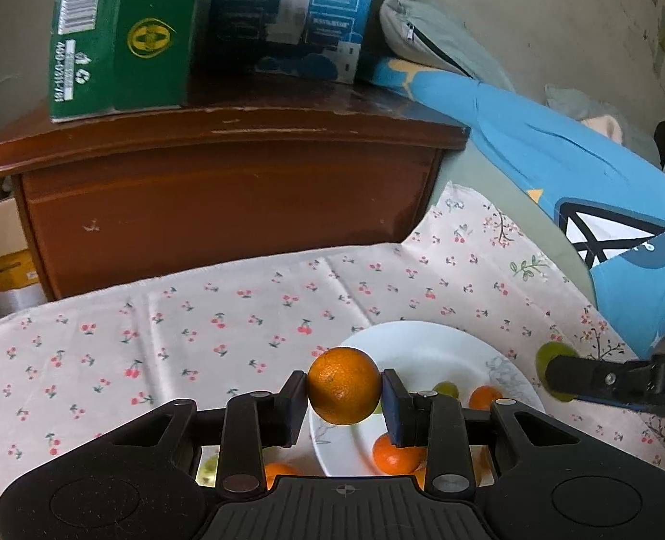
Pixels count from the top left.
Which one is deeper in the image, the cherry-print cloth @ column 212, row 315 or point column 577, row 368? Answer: the cherry-print cloth @ column 212, row 315
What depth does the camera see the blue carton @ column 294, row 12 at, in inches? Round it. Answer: around 16 in
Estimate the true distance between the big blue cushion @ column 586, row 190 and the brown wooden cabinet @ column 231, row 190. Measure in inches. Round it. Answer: around 13 in
